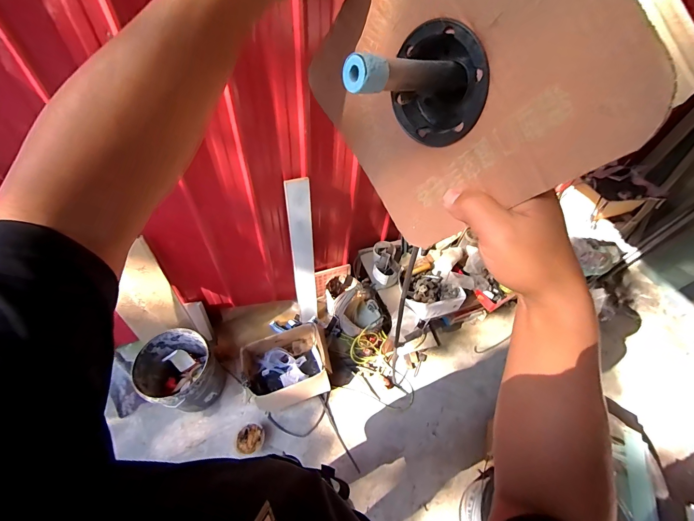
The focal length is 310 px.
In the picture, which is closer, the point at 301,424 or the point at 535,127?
the point at 535,127

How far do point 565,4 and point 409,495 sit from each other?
1769mm

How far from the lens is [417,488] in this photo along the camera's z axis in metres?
1.453

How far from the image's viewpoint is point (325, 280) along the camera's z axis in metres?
1.843

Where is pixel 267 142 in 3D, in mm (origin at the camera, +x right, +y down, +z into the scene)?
(-295, -435, 1138)

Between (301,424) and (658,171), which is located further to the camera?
(658,171)

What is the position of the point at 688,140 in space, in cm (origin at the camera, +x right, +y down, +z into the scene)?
(212.6, -74.4, 193.1)

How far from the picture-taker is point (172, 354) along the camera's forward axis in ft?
4.960

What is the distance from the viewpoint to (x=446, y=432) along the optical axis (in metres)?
1.587

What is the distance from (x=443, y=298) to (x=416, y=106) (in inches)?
52.91

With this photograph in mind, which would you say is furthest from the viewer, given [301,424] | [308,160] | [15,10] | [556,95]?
[301,424]

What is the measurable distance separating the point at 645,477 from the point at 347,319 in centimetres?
150.2

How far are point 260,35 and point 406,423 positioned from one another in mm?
1747

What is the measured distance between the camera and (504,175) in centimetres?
24.0

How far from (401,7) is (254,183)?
1100 millimetres

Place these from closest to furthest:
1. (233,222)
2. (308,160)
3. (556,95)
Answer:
(556,95) < (308,160) < (233,222)

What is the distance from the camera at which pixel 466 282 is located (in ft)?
4.969

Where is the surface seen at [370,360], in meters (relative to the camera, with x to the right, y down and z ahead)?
(0.128, 0.563, 1.748)

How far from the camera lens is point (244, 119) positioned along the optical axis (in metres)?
1.069

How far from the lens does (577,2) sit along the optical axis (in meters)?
0.170

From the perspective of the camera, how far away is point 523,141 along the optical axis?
22.1cm

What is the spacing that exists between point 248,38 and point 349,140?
0.771m

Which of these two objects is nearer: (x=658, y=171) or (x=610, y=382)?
(x=610, y=382)
